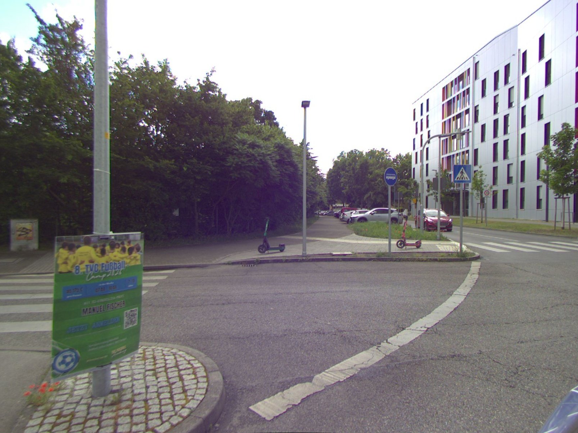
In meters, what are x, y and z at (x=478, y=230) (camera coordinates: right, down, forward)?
(12.81, 0.92, 24.07)

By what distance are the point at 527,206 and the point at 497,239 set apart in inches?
1012

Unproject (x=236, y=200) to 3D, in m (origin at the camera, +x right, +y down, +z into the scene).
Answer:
(-2.92, -0.84, 20.06)

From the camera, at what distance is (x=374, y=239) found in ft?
54.1

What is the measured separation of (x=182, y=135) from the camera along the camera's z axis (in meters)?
16.3

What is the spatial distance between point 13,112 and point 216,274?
9267mm

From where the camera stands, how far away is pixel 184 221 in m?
18.8

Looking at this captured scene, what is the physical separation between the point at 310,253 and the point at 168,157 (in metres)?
7.81

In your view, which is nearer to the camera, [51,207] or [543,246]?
[543,246]

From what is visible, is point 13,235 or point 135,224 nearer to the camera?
point 13,235

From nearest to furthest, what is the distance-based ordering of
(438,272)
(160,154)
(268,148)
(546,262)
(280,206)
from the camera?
(438,272)
(546,262)
(160,154)
(268,148)
(280,206)

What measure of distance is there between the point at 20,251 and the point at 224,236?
26.9ft

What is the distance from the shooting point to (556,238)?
1675 cm

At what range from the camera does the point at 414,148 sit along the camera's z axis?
70170 millimetres

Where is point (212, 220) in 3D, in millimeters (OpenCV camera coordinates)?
(-4083, 219, 19152)

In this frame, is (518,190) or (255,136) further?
(518,190)

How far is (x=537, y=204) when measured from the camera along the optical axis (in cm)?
3533

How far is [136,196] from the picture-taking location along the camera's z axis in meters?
16.3

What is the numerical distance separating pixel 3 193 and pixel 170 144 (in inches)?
259

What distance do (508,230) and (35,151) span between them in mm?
26669

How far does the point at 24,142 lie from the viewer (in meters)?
11.8

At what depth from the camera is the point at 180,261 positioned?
1144cm

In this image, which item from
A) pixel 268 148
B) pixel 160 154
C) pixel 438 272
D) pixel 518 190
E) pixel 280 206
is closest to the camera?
pixel 438 272
